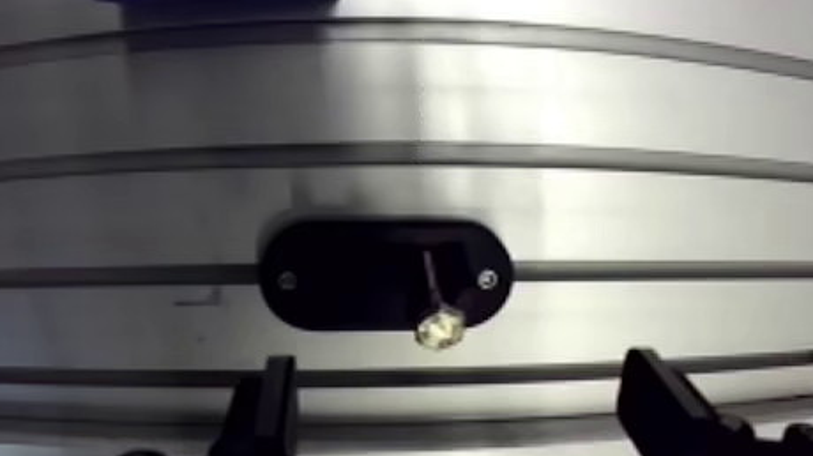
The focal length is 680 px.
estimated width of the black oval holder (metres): 0.044
